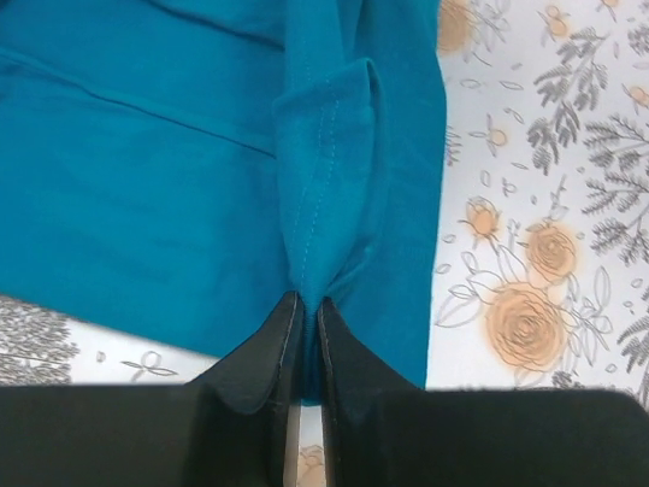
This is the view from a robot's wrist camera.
The range from the camera to the point at [633, 136] is 26.7 cm.
Given the point at [249, 189] and the point at [464, 1], the farther one from the lens is the point at [464, 1].
Of the point at [520, 54] and the point at [594, 324], the one nearer the lens is the point at [594, 324].
